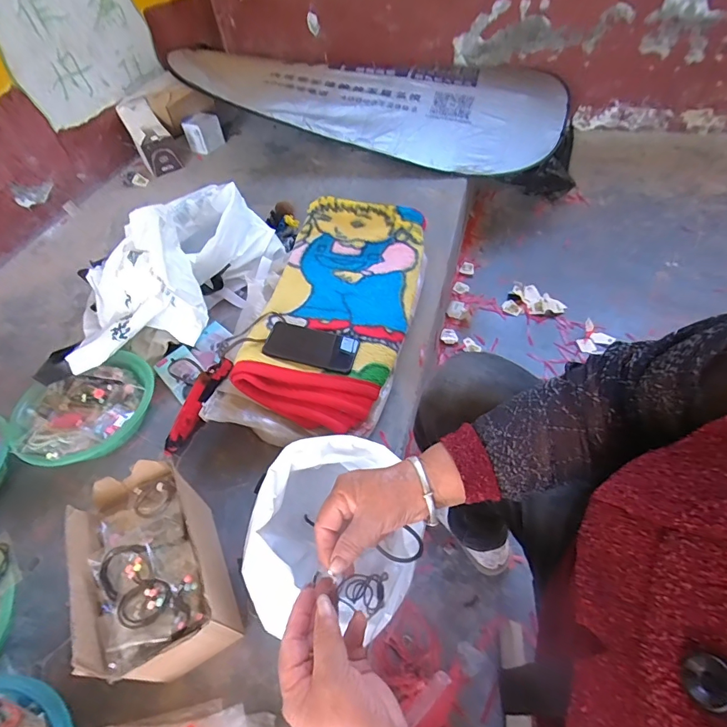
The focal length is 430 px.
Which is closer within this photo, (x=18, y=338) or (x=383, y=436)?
(x=383, y=436)

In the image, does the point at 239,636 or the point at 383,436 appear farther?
the point at 383,436

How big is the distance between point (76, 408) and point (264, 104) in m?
1.207

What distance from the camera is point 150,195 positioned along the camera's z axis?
58.25 inches

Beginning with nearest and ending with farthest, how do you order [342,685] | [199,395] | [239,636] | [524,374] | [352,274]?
[342,685] → [524,374] → [239,636] → [199,395] → [352,274]

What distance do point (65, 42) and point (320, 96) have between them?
805mm

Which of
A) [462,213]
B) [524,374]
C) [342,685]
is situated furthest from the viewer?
[462,213]

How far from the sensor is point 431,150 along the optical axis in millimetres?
1368

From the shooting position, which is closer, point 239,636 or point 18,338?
point 239,636

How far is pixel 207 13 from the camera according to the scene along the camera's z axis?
6.783 ft

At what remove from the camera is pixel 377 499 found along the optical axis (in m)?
0.366

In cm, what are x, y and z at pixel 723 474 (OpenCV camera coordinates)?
(19.6, 6.1, 23.2)

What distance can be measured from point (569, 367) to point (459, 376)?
110 mm

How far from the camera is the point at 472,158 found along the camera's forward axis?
1.363 m

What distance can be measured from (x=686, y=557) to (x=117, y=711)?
663 millimetres

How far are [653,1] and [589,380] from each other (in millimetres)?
1847

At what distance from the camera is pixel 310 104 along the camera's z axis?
4.957 feet

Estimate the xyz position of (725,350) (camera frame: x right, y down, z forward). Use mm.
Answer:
(229, -8, 270)

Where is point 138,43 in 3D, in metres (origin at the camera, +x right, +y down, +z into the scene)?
(-0.828, -1.181, 1.574)

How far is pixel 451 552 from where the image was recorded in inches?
31.25

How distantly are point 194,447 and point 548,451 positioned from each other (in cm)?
61.9

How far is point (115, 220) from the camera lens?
51.34 inches

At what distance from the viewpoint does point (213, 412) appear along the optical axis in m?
0.719
